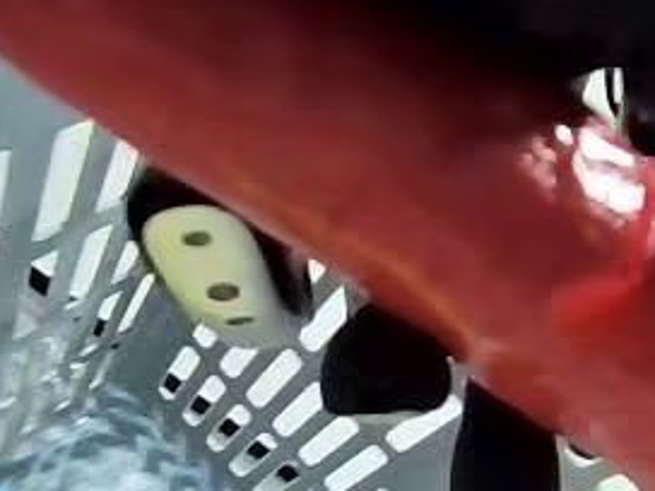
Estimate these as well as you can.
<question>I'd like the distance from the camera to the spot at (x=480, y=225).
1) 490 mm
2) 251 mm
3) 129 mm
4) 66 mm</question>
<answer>4)</answer>
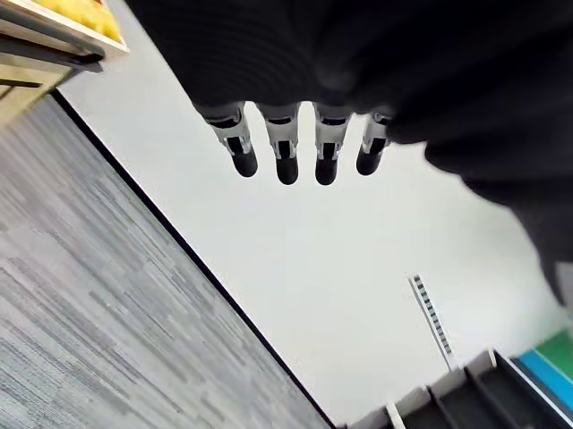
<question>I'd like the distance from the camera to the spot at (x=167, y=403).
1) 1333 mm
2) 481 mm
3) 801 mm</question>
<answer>3)</answer>
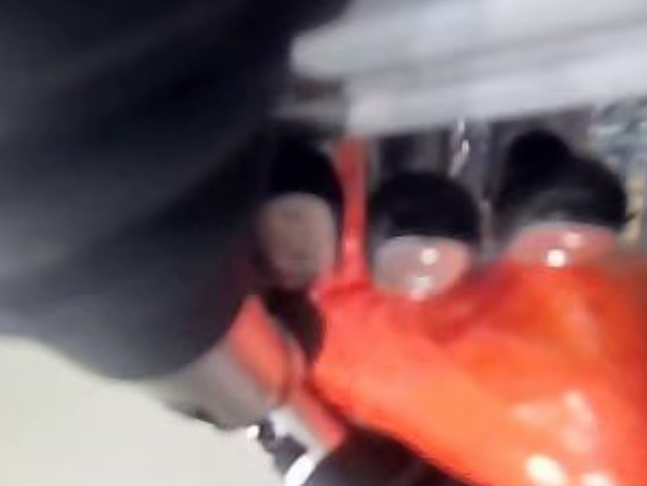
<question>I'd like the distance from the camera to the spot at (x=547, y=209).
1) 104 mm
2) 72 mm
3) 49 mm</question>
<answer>1)</answer>
